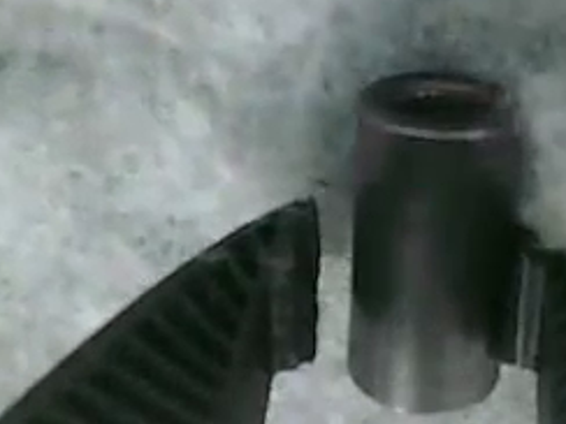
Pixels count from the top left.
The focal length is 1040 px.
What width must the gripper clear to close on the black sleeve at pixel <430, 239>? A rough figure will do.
Something like 2cm.

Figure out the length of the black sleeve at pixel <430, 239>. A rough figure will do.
Roughly 4cm.

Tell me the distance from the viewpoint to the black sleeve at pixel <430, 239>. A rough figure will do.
Somewhere near 11cm.

